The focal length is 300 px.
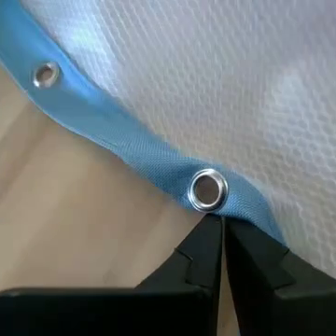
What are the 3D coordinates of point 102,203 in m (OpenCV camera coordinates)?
(-0.027, 0.015, 0.128)

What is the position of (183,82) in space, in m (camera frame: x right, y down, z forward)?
(0.007, -0.036, 0.127)

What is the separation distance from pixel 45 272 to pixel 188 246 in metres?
0.077

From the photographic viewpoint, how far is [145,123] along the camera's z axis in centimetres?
13.1

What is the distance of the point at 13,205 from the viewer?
13.7cm

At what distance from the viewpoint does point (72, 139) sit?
14.2cm

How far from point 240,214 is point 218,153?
3.0cm

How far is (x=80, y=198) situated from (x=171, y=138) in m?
0.046

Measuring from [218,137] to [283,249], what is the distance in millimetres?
60

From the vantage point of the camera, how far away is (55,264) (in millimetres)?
124

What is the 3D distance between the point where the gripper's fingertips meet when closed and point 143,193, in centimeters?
3.5

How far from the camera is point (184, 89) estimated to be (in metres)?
0.127

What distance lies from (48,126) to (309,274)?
12.8 centimetres

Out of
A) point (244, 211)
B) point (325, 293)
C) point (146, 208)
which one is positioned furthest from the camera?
point (146, 208)

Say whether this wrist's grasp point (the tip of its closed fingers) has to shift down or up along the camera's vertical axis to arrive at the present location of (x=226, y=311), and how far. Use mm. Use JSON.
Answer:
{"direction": "down", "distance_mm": 29}

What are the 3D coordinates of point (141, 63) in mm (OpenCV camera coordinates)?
(-11, -46, 133)

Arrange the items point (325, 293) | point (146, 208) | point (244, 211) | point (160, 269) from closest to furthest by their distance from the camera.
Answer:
point (325, 293) → point (160, 269) → point (244, 211) → point (146, 208)

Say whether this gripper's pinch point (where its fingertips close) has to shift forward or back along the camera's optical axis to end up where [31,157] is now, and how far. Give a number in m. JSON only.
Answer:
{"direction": "forward", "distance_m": 0.035}

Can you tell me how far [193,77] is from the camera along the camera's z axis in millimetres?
126

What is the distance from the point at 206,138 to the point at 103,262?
64mm

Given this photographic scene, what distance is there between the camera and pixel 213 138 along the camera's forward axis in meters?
0.121

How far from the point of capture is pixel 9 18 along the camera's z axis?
0.154 m

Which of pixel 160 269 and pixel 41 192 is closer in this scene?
pixel 160 269

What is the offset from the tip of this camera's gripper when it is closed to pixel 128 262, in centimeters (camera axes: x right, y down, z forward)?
(-3.5, 1.7, 1.0)

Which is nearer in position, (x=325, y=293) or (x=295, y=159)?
(x=325, y=293)

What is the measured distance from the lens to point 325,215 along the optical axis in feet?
0.341

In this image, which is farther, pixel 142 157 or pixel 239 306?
pixel 142 157
